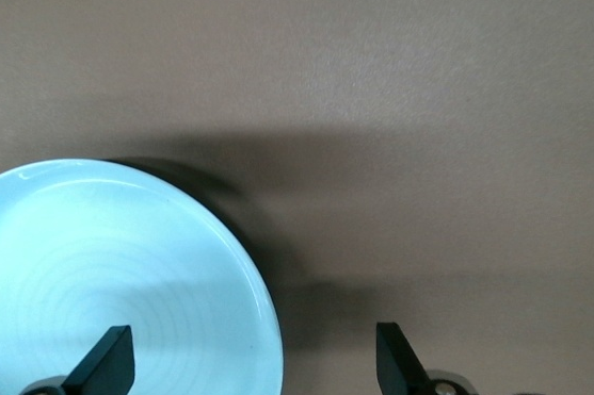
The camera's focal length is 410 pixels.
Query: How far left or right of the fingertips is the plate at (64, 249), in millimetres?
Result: The lateral shift required before the jaws line up with the plate at (64, 249) is 99 mm left.
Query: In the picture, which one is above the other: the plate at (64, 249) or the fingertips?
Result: In the picture, the plate at (64, 249) is above the fingertips.
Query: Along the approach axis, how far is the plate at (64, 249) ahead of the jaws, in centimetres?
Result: Moving straight along its axis, the tool tip reaches the level of the plate at (64, 249) after 4.7 cm.
